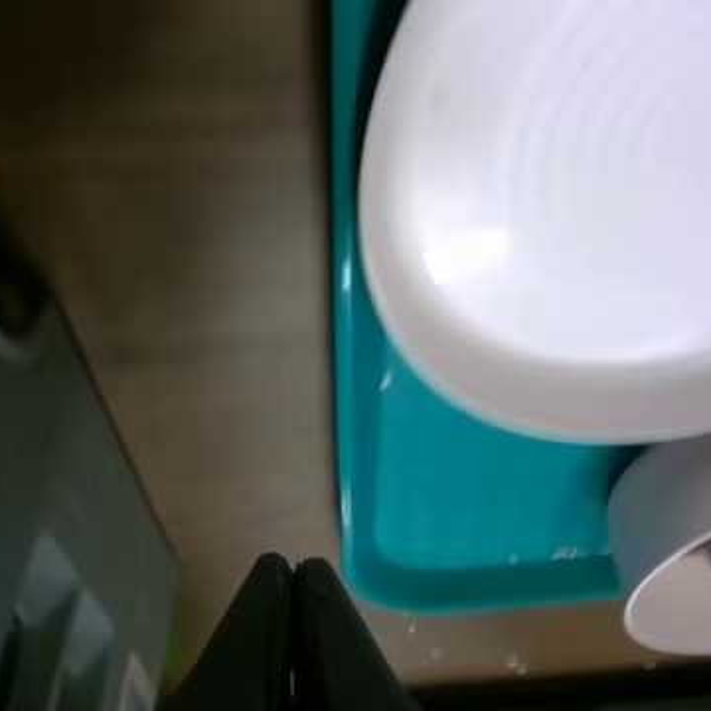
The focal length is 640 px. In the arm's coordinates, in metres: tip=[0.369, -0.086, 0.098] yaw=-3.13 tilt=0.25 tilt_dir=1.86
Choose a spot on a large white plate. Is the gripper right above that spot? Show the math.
Large white plate: pixel (640, 188)
Going straight down, the gripper lands at: (266, 238)
Offset right in the picture: about 0.097 m
Offset up in the picture: about 0.015 m
Picture right, in the arm's axes = (cos(yaw), sin(yaw)) = (cos(-3.13), sin(-3.13)) = (-1.000, -0.012)
Picture up, in the arm's axes = (-sin(yaw), cos(yaw)) = (0.012, -1.000)
Move = offset right * picture right + offset up * picture up = 0.097 * (-1.000, -0.012) + 0.015 * (0.012, -1.000) = (-0.097, -0.016) m
Target = tip + move = (0.369, -0.086) + (-0.097, -0.016) = (0.272, -0.102) m
Distance to move = sqrt((-0.097)^2 + (-0.016)^2) = 0.098 m
Lined up (within 0.02 m)? 0.098 >= 0.02, so no
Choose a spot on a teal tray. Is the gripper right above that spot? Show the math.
Teal tray: pixel (474, 534)
Going straight down, the gripper lands at: (266, 238)
Offset right in the picture: about 0.089 m
Offset up in the picture: about -0.150 m
Picture right, in the arm's axes = (cos(yaw), sin(yaw)) = (cos(-3.13), sin(-3.13)) = (-1.000, -0.012)
Picture up, in the arm's axes = (-sin(yaw), cos(yaw)) = (0.012, -1.000)
Move = offset right * picture right + offset up * picture up = 0.089 * (-1.000, -0.012) + (-0.150) * (0.012, -1.000) = (-0.091, 0.149) m
Target = tip + move = (0.369, -0.086) + (-0.091, 0.149) = (0.278, 0.063) m
Distance to move = sqrt((-0.091)^2 + 0.149^2) = 0.175 m
Lined up (within 0.02 m)? 0.175 >= 0.02, so no
